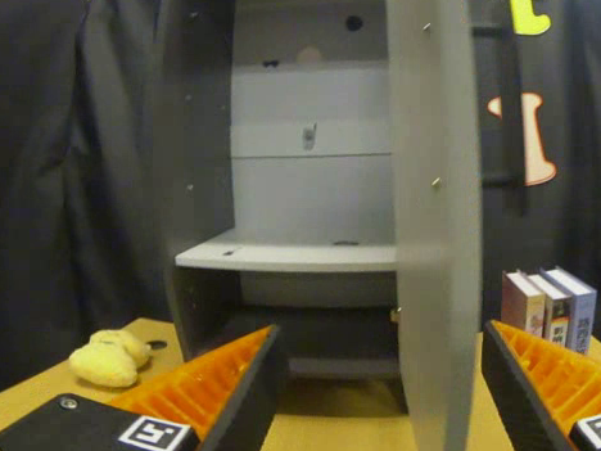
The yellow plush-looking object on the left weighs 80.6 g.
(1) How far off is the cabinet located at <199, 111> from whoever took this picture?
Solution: about 68.0 centimetres
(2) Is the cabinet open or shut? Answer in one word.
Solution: Open
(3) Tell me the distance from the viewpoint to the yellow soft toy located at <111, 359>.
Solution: about 70.0 centimetres
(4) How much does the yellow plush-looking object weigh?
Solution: The yellow plush-looking object weighs 80.6 g.
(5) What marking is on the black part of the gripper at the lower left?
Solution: It has a square black-and-white marker printed on it.
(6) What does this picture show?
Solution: A gripper with orange ribbed fingers faces a grey cabinet on a wooden surface, with a yellow plush-looking object on the left, some books on the right and dark curtains behind.
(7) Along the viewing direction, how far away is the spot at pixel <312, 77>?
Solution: about 77.5 centimetres
